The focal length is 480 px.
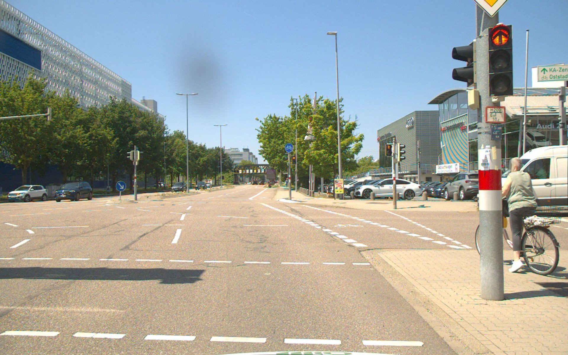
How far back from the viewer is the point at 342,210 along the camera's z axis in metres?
21.6

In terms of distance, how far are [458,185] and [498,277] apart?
74.1 feet

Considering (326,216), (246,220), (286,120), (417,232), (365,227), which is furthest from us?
(286,120)

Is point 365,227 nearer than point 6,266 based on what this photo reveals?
No

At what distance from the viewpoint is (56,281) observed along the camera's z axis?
6.77 metres

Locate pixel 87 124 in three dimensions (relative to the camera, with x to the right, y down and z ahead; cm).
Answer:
(-2801, -664, 6644)

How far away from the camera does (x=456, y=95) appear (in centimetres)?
5783

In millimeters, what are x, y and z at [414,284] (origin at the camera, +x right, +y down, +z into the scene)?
(1790, 1498, 6828)

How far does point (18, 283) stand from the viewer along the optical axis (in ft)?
21.6

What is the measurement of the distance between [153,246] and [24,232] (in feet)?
17.6

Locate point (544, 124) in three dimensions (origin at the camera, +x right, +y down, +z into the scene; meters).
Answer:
(22.39, -4.18, 41.76)

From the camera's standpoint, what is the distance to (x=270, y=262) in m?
8.51

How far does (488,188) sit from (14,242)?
10217mm

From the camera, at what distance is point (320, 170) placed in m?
33.5

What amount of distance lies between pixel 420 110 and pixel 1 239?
7082cm

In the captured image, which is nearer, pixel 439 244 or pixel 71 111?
pixel 439 244

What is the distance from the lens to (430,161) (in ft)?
248

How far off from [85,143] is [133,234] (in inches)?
2299

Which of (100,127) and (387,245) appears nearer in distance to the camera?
(387,245)

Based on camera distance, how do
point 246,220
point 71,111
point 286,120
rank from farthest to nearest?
point 286,120 → point 71,111 → point 246,220

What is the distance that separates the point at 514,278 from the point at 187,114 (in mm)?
46654

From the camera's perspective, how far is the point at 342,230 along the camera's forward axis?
13.4 meters

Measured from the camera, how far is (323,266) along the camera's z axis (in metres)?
8.15
